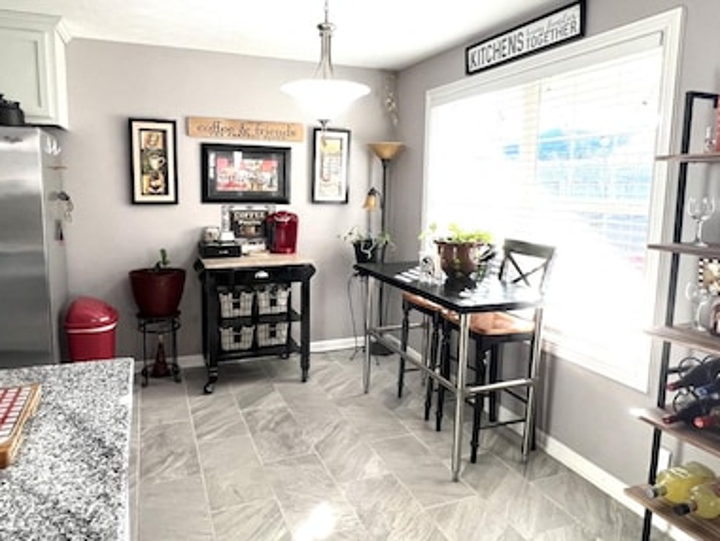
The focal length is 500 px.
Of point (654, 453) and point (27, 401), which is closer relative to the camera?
point (27, 401)

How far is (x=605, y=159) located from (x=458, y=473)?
1.72 m

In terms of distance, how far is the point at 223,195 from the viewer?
3.80 m

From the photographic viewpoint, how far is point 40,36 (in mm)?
2805

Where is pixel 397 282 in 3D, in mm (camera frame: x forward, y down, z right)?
(2834, 59, 199)

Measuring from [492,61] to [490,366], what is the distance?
184cm

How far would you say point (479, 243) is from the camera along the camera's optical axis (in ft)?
8.80

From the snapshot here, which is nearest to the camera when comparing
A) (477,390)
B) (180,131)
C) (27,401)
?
(27,401)

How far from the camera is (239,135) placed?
3.72 meters

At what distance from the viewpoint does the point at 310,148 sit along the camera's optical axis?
13.1ft

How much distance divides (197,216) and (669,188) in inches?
119

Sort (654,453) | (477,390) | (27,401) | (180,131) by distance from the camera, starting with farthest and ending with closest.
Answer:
(180,131)
(477,390)
(654,453)
(27,401)

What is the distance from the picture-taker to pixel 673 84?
215 cm

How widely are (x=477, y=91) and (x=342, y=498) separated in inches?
101

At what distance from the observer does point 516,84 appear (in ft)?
9.76

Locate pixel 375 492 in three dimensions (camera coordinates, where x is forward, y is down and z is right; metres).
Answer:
(2.45, 1.05, 0.06)

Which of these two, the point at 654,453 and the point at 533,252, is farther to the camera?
the point at 533,252

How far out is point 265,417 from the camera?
3139mm

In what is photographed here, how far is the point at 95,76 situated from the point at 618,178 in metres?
3.34

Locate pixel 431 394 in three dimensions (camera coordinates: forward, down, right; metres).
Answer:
(3.37, 0.80, 0.45)

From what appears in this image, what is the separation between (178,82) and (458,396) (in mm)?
2883

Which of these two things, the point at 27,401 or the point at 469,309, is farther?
the point at 469,309

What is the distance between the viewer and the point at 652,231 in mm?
2290
